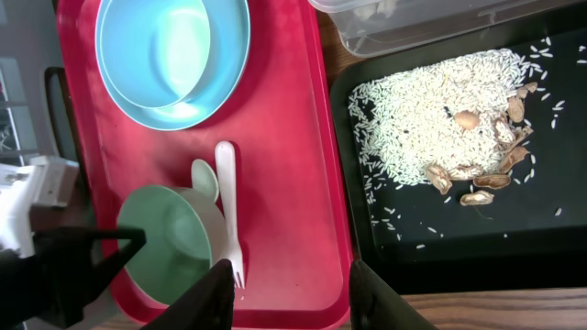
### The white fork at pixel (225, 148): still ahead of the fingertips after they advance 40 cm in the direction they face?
No.

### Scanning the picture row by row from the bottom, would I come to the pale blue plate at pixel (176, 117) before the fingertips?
No.

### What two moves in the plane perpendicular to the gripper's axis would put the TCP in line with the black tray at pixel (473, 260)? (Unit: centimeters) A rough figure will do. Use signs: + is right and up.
[15, -11]

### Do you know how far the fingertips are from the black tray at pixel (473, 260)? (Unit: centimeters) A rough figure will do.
23

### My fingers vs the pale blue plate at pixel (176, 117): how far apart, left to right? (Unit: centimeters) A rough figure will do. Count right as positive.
-12

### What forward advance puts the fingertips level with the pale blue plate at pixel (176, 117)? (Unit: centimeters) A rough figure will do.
23

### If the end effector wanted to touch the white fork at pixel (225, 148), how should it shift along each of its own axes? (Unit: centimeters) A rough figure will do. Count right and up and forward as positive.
[-7, -4, 21]

